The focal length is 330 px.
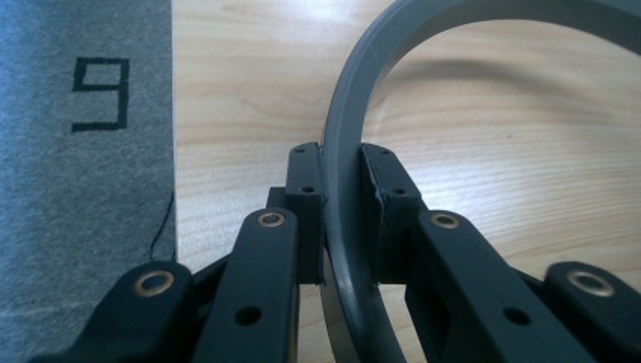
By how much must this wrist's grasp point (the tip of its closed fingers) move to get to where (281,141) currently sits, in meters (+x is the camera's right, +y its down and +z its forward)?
(-0.023, -0.015, 0.052)

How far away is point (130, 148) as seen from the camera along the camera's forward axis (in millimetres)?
788

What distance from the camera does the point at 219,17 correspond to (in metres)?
0.18

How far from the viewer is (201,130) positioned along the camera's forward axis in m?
0.15

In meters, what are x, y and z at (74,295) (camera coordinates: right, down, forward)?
(-0.496, 0.230, 0.657)

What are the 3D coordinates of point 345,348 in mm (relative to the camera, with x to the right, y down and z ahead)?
(6, 42, 83)

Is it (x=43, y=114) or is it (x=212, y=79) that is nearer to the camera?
(x=212, y=79)

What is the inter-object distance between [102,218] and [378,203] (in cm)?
81.1

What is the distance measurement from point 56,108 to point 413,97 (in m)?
0.92

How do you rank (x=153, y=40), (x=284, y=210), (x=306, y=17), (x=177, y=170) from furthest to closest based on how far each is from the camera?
(x=153, y=40) → (x=306, y=17) → (x=177, y=170) → (x=284, y=210)

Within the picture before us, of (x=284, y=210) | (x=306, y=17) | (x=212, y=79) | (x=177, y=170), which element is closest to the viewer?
(x=284, y=210)

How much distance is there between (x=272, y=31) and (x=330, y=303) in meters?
0.15

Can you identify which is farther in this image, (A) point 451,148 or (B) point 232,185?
(A) point 451,148

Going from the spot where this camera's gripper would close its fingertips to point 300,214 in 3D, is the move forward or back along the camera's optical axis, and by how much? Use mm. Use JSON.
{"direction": "back", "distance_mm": 25}

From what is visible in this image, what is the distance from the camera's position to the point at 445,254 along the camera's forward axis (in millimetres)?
65

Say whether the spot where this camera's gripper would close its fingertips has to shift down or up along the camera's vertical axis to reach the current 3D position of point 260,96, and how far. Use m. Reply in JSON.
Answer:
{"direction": "up", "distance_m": 0.039}

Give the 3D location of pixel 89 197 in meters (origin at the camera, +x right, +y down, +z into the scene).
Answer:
(-0.516, 0.035, 0.729)

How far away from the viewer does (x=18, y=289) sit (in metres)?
0.64

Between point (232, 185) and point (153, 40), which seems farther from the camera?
point (153, 40)

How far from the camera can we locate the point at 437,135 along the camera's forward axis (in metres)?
0.18

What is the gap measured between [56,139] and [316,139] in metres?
0.86

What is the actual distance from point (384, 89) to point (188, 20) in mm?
113

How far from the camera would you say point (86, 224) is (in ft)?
2.32

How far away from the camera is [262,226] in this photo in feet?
0.24

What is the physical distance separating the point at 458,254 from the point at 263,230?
0.04 m

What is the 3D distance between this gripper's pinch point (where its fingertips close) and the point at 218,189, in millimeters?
62

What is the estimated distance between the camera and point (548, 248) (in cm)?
16.9
